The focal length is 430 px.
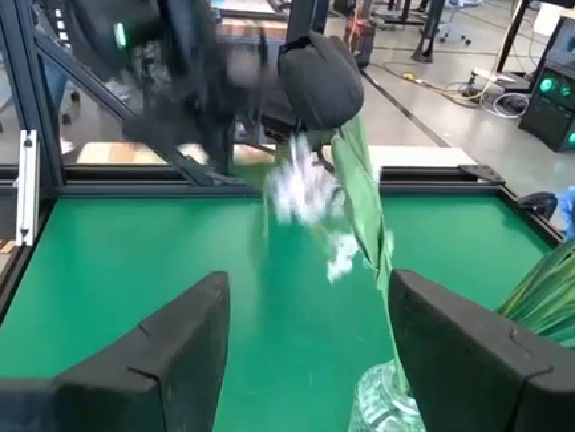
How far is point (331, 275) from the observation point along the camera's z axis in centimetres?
53.9

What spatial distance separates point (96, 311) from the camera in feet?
1.476

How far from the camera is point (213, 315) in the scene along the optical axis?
0.082 m

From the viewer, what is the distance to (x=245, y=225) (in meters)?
0.604

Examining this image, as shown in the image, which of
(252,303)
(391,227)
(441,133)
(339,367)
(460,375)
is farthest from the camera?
(441,133)

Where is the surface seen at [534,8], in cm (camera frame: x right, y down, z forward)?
(213.7, -179.5, 383.7)

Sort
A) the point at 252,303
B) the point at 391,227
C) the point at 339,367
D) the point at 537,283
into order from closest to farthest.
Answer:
the point at 537,283
the point at 339,367
the point at 252,303
the point at 391,227

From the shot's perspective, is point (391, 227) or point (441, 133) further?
point (441, 133)

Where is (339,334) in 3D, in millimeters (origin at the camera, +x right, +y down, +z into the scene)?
(55, 127, 466)

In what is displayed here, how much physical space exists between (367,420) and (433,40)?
5161mm

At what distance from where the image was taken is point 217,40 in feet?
1.371

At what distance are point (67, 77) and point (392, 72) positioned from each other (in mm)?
4130

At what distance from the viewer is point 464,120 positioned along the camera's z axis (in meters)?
3.436

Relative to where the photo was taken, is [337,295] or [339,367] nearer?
[339,367]

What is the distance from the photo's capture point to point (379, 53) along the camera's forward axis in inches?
184.91

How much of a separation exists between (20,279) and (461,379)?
0.520 meters

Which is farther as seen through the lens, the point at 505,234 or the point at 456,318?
the point at 505,234

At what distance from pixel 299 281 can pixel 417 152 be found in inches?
18.01

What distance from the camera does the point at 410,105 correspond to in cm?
356.3

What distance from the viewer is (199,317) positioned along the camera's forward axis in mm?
77

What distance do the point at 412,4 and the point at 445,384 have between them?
580.5cm

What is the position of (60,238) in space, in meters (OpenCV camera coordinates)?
(-0.290, 0.029, 0.535)

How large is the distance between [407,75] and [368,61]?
421 millimetres
